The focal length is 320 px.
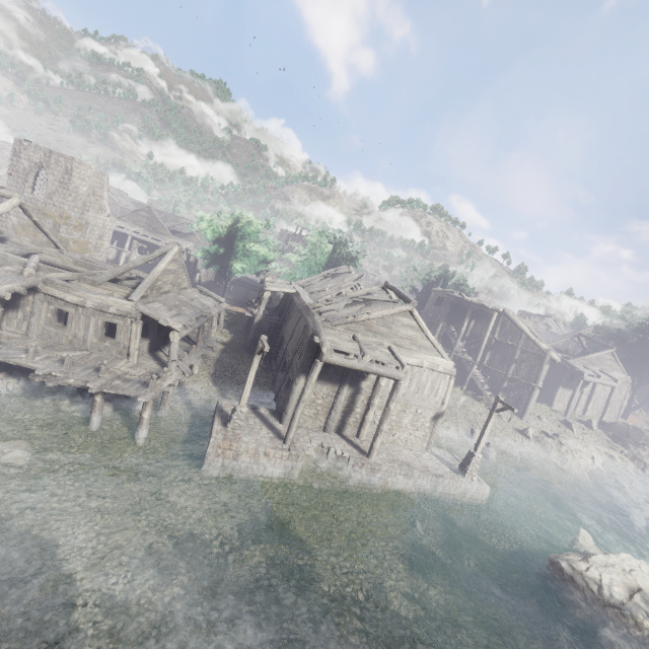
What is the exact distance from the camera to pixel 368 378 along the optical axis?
18625mm

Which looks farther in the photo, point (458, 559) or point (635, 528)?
point (635, 528)

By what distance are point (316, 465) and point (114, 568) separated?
930cm

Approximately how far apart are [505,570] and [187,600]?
42.6ft

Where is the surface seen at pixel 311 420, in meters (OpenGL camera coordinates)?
(-0.72, -5.44, -18.44)

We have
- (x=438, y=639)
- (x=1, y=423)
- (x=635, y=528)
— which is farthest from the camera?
(x=635, y=528)

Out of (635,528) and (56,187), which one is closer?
(635,528)

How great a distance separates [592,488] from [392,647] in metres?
23.1

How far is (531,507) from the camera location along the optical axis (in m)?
19.4

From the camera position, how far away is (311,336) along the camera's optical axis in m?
17.3

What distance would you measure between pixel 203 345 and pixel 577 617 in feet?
76.2

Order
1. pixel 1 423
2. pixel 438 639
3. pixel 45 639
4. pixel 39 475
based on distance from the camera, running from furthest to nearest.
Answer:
pixel 1 423, pixel 39 475, pixel 438 639, pixel 45 639

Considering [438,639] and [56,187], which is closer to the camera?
[438,639]

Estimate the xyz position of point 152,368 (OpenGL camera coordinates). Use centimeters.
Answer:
(-901, -231, -1702)

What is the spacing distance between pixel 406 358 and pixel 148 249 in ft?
128

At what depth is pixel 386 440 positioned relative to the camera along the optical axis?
20.0m

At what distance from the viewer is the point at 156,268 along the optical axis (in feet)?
59.8

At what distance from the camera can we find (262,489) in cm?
1445

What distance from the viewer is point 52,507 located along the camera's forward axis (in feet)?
35.5

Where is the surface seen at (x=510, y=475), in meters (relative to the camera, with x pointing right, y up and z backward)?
(12.77, -10.33, -22.27)

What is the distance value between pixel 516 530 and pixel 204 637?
15.9 meters

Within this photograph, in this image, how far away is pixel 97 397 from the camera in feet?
48.4

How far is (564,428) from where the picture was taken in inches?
1232
